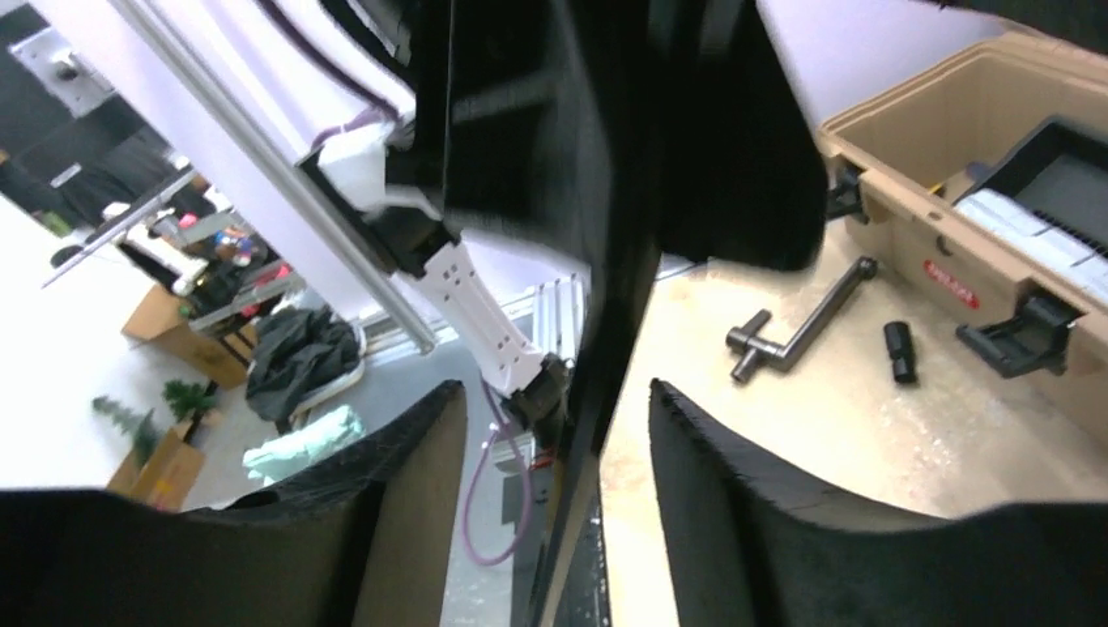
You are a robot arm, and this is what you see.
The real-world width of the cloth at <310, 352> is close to 19.6cm.
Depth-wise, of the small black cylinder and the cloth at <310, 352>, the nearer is the small black cylinder.
